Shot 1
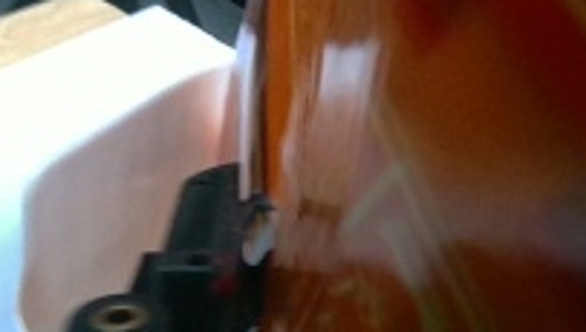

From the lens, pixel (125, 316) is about 73 mm away.
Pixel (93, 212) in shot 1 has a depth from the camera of 219 mm.
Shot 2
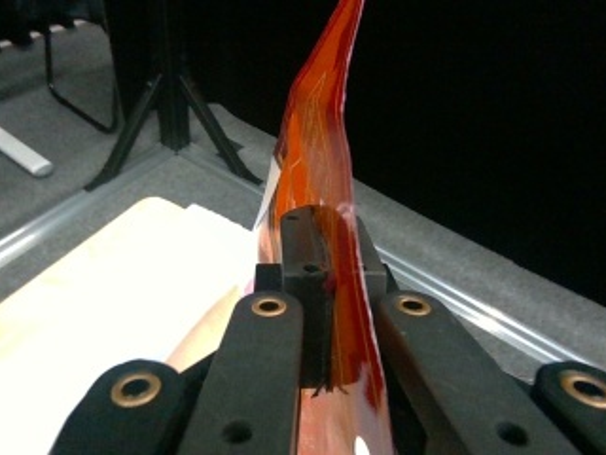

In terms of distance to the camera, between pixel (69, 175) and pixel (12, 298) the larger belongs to pixel (69, 175).
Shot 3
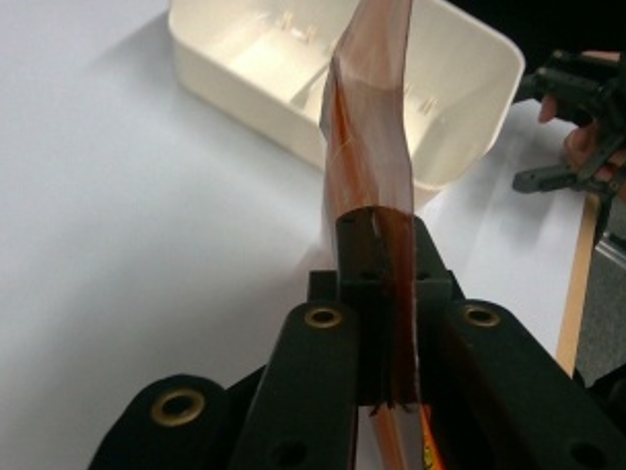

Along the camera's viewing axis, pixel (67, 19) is 355 mm out.
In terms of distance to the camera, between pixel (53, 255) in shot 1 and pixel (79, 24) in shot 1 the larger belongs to pixel (79, 24) in shot 1.
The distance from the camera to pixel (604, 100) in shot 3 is 345 mm.
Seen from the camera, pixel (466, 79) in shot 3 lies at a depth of 367 mm.
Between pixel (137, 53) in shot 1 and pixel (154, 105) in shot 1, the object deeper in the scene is pixel (137, 53) in shot 1.
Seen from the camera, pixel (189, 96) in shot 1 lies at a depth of 238 mm.
